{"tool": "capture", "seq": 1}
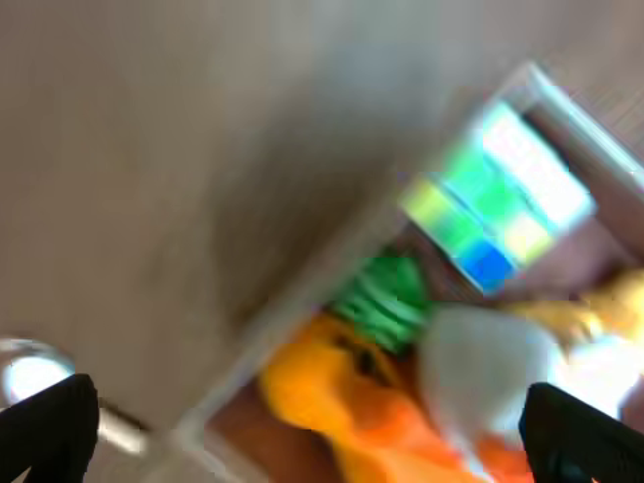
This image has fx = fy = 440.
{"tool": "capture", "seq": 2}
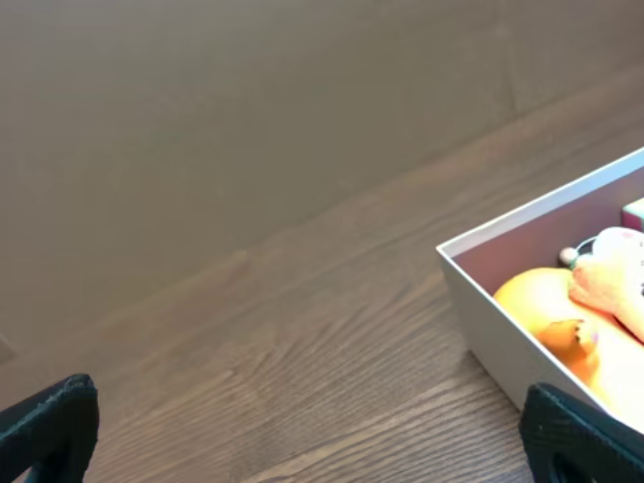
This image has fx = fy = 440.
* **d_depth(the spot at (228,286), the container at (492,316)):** 32.7 cm
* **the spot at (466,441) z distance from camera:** 26.1 cm
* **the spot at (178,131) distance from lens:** 55.2 cm
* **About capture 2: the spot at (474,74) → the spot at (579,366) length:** 50.4 cm
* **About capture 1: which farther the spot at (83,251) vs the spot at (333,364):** the spot at (83,251)
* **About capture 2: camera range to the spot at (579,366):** 20.0 cm
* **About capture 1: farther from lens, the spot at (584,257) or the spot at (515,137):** the spot at (584,257)
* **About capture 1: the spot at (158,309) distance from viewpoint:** 26.9 cm
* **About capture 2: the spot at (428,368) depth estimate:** 31.9 cm
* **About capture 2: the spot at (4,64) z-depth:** 48.5 cm
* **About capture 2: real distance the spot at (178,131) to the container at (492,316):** 46.0 cm
